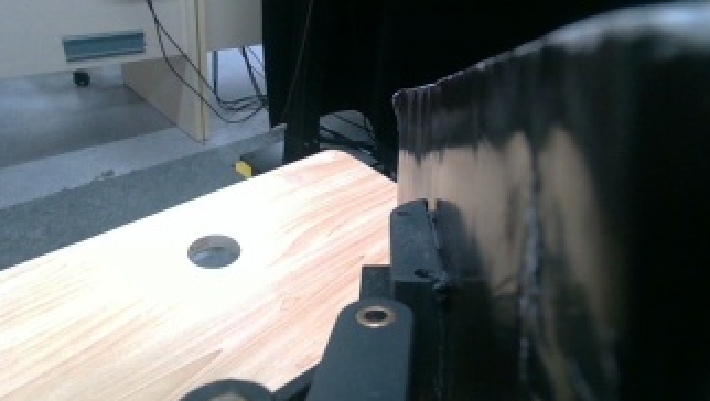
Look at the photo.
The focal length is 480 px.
pixel column 164, row 168 distance to camera = 1.60 meters
pixel column 155, row 157 depth from viewpoint = 1.64 meters
depth order pixel column 312, row 234 vs pixel column 51, row 307 - farther = Pixel column 312, row 234
nearer item, pixel column 270, row 29 vs pixel column 140, row 117 = Pixel column 270, row 29
pixel column 93, row 51 / pixel column 51, row 307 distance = 1.19 meters
pixel column 155, row 157 distance from pixel column 164, row 168 = 0.07 meters
distance from camera to pixel column 93, row 51 = 1.38 meters
